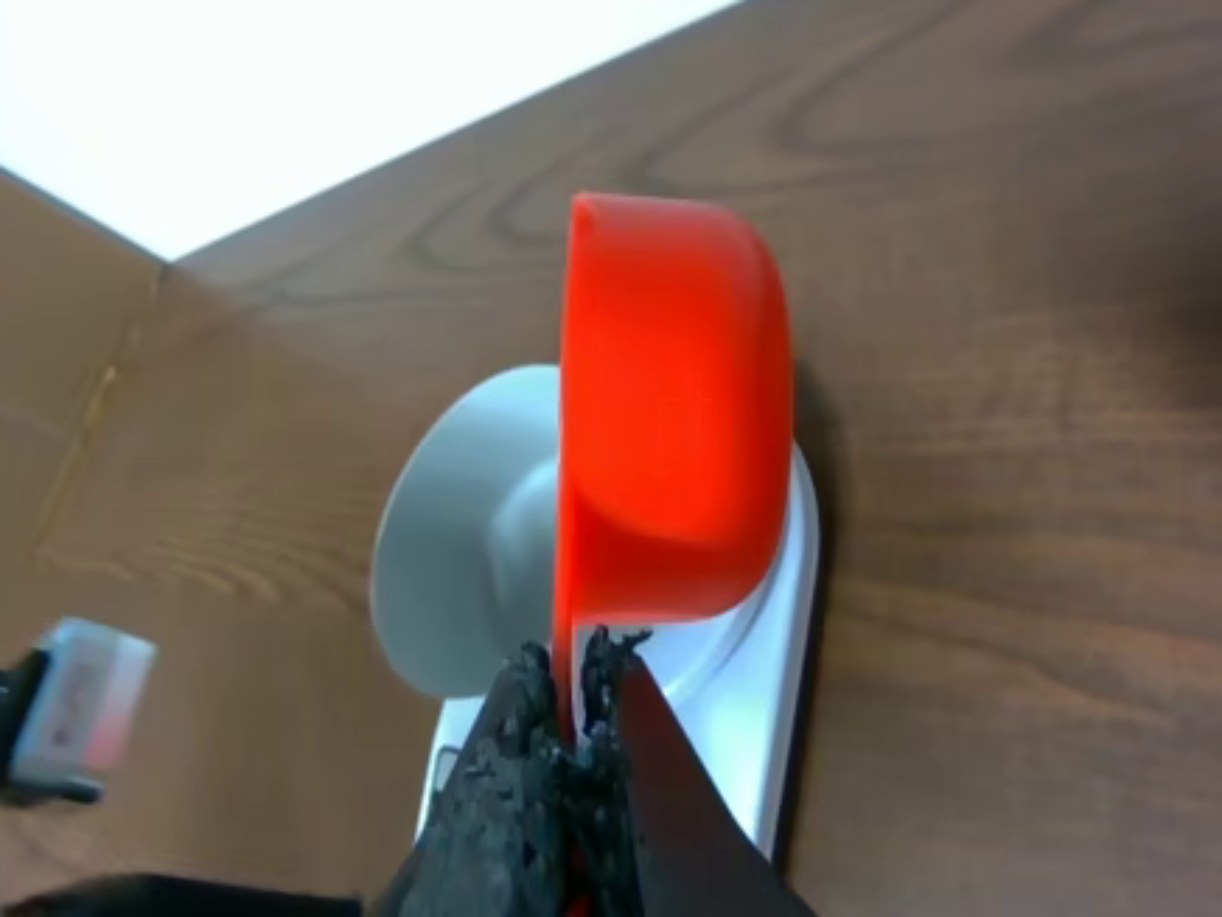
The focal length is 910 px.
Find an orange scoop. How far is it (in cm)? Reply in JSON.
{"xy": [676, 343], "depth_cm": 9.3}
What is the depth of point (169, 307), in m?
0.95
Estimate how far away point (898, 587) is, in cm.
29.0
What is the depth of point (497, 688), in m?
0.09
